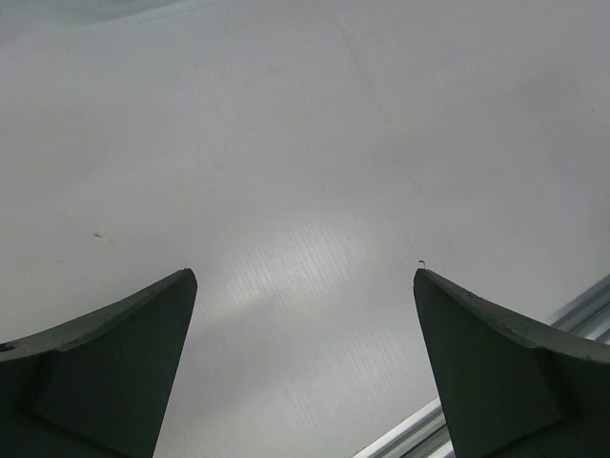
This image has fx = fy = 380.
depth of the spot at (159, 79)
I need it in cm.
35.0
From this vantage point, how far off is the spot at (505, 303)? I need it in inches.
15.5
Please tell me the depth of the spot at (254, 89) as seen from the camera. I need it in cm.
36.9
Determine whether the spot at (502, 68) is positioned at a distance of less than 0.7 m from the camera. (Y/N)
Y
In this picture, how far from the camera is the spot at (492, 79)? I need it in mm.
436
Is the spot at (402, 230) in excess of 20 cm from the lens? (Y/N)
Y
